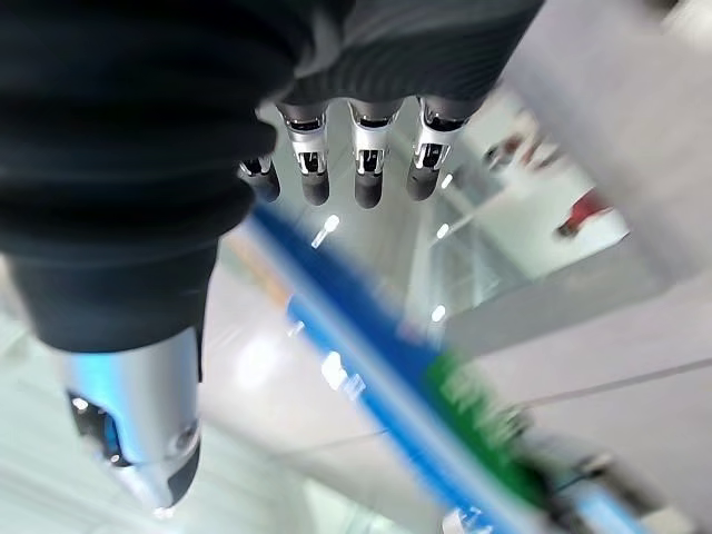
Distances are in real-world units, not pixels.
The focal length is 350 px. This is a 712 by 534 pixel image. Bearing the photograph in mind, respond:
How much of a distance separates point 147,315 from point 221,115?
5.1cm

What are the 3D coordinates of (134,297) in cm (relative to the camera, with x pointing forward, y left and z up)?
(7.9, 4.5, -0.3)

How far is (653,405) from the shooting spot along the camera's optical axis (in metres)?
0.635

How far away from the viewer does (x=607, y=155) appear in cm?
44.9

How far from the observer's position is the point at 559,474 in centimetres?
25.4

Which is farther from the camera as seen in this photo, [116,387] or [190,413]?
[190,413]

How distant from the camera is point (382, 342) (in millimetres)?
196

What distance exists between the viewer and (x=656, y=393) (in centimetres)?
61.3

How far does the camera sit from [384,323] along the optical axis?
0.206 metres

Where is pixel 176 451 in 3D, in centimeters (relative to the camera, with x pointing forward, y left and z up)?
(12.3, 5.5, -5.8)

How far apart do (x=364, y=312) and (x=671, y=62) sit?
0.454 meters

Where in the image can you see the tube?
[368, 368]

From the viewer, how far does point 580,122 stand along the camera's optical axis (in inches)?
17.11

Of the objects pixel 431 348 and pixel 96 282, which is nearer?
pixel 96 282

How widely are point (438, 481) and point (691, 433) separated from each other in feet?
2.551

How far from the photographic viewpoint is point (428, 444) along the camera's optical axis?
196 millimetres

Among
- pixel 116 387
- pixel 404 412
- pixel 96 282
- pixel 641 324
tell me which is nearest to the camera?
pixel 96 282

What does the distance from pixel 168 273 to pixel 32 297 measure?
1.01 inches
